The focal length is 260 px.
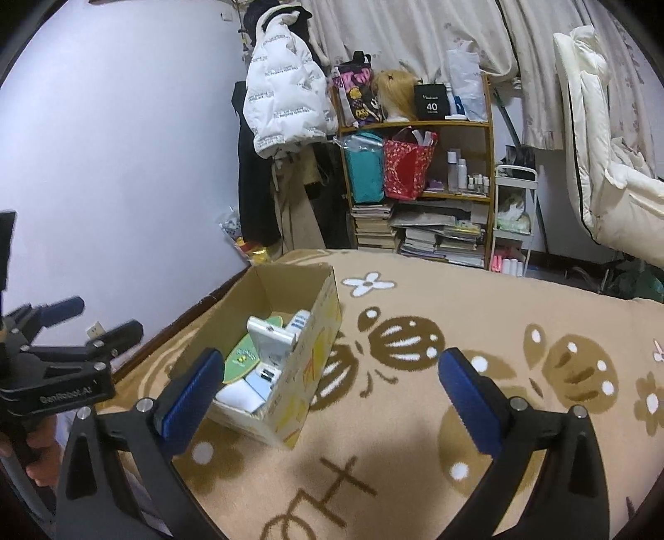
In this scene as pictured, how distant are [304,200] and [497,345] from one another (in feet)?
3.49

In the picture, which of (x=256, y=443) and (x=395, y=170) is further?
(x=395, y=170)

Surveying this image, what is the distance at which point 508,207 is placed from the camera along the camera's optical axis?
89.4cm

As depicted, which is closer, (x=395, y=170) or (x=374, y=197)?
(x=395, y=170)

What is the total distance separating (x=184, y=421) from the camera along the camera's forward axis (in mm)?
66

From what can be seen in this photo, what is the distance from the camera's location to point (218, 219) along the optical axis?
1209 mm

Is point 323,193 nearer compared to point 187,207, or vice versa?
point 187,207

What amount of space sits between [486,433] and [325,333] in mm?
295

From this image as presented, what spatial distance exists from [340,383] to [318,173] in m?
1.08

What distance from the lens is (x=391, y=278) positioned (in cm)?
51.8

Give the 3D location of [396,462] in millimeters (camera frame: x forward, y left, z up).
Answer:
(219, -71, -205)

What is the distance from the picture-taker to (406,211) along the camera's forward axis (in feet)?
3.85

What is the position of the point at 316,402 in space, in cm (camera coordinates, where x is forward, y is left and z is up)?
(30.8, 2.0, -16.7)

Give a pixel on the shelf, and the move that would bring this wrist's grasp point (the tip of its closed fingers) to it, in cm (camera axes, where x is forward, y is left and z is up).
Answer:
(415, 123), offset (74.7, -34.3, 66.0)

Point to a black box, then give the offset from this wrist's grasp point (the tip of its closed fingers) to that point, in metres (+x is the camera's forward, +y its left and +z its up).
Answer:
(432,102), offset (0.680, -0.408, 0.740)

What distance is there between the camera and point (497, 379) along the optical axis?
0.893 feet

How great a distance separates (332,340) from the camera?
0.38 m

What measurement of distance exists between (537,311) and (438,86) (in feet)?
3.10

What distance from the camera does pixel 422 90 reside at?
2.635ft
